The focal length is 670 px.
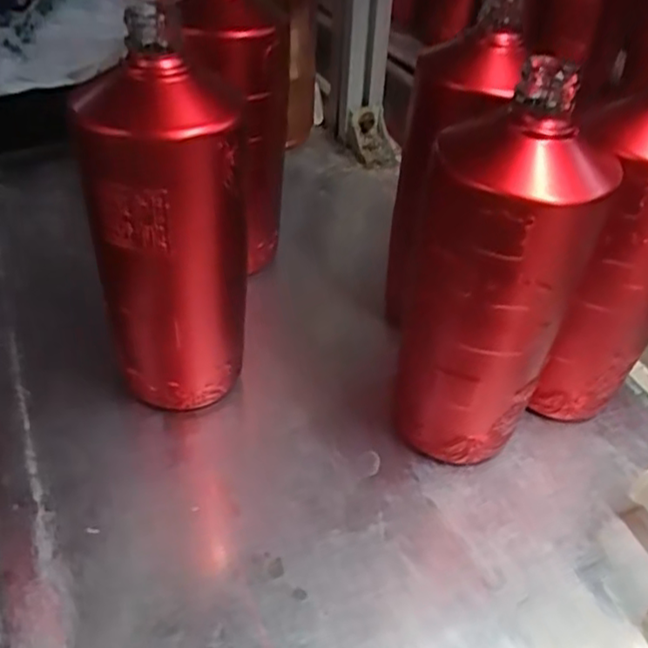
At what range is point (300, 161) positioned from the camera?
2.234ft

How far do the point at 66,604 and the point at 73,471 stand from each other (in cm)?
7.8

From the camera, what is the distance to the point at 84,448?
1.249ft

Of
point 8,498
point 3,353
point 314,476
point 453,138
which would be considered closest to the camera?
point 453,138

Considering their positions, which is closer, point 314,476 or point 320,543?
point 320,543

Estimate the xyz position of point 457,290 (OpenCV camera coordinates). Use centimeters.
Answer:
(6.6, -1.6, 33.1)

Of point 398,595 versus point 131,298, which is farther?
point 131,298

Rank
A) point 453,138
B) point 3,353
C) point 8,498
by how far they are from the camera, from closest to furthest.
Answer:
point 453,138, point 8,498, point 3,353

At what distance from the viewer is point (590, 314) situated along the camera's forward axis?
14.59 inches

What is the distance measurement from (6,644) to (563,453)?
0.31 m

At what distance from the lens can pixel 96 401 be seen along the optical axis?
0.42 meters

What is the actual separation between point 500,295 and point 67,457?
25.0cm

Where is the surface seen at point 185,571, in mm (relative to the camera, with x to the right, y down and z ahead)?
(-67, 121, 326)

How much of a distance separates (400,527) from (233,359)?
0.14 m

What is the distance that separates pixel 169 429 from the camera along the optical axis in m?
0.40

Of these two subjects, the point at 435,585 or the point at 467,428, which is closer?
the point at 435,585

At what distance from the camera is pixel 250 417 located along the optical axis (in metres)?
0.41

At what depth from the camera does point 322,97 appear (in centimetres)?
77.6

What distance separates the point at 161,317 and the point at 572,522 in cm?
25.3

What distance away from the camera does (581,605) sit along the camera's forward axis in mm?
333

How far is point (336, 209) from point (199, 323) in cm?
35.4

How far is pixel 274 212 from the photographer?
51.8cm

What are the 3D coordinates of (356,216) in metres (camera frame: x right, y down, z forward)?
(0.034, -0.113, 0.710)
